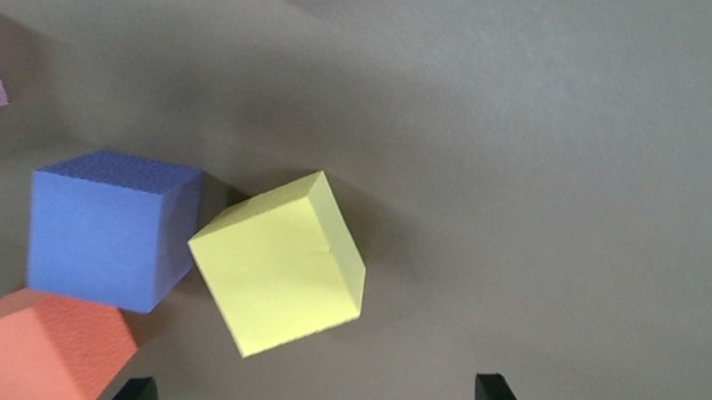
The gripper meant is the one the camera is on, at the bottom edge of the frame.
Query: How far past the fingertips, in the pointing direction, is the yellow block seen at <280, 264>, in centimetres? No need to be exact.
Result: The yellow block seen at <280, 264>: 8 cm.
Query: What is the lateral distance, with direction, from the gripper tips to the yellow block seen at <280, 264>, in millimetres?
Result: From here, 21 mm left.
